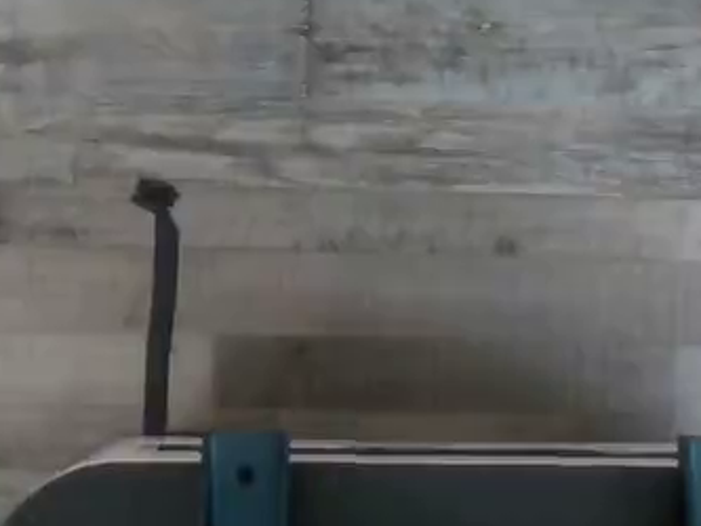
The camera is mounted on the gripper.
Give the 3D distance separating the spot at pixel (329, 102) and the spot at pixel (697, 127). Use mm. 282 mm
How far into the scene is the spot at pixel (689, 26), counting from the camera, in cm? 96.5 cm
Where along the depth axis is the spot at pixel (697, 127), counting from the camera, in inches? 37.9 in
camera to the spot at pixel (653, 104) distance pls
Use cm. 96.5 cm
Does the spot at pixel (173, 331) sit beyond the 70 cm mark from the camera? Yes
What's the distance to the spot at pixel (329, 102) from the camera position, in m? 0.973 m
